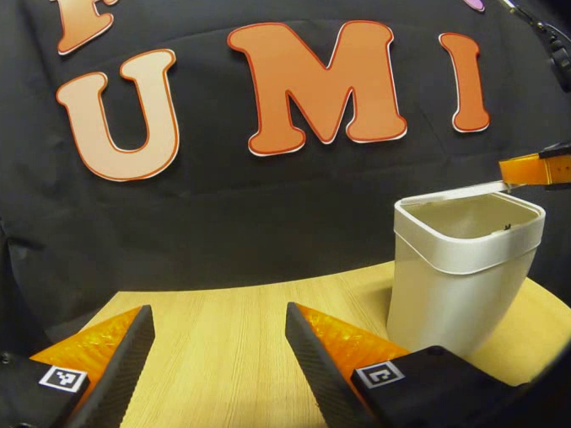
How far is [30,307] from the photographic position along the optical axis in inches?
18.89

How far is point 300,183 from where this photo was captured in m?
0.590

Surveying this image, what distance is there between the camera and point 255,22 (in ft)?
1.439

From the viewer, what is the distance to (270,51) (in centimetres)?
46.5

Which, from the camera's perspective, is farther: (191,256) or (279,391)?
(191,256)

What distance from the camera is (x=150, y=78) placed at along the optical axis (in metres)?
0.461

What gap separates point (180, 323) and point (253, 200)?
36.4 centimetres

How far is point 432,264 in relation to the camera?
0.292 meters

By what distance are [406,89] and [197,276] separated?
726mm

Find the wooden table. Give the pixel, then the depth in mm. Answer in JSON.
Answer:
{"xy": [226, 372], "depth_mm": 396}

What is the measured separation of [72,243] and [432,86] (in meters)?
1.033

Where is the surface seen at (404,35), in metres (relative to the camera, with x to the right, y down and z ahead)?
(0.316, -0.442, 0.454)

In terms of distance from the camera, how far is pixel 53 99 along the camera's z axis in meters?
0.459

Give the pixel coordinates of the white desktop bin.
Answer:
(458, 288)

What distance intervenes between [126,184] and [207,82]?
0.332 m

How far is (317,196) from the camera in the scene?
0.606 m

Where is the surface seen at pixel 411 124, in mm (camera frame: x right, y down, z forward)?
(303, -219, 547)
